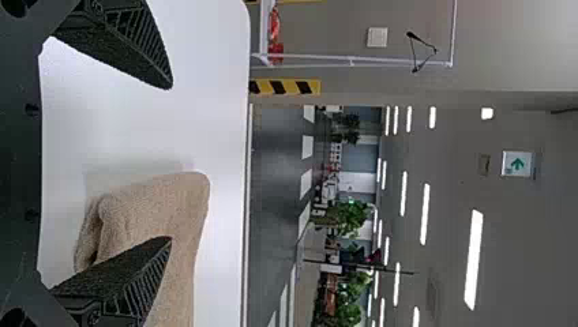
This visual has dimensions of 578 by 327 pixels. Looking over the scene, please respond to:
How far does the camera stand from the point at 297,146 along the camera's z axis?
6.274 meters

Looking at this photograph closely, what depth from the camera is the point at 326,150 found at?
9.758 m

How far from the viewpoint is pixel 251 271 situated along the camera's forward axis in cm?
360.8

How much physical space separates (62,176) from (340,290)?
36.904 ft

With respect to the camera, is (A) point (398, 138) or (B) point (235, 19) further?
(A) point (398, 138)

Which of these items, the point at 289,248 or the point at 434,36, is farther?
the point at 289,248

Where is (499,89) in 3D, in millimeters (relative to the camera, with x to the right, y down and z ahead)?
(1305, -454, 1813)

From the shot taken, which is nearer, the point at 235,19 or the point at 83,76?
the point at 83,76

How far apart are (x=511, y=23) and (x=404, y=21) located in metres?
0.628

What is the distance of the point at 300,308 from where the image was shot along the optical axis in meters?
7.376

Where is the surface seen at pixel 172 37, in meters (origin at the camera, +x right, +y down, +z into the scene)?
(-0.137, -0.147, 0.345)

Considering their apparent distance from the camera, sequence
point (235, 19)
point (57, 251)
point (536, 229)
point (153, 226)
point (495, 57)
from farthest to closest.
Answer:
point (536, 229) > point (495, 57) > point (235, 19) > point (153, 226) > point (57, 251)

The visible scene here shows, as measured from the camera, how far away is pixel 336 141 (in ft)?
31.793

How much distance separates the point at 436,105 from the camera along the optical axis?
2494mm

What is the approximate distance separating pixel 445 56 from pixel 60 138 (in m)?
2.128

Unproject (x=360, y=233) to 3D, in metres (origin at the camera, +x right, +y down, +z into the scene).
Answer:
(2.283, 2.286, 9.438)

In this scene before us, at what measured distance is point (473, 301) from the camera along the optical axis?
145.13 inches

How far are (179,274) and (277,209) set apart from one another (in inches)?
176.52

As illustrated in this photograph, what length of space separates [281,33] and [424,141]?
5.513 meters

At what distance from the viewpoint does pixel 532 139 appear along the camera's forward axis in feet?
8.939

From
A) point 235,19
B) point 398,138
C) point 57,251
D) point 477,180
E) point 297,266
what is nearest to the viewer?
point 57,251

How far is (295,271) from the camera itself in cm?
651.3

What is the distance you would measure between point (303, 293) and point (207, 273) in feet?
25.612
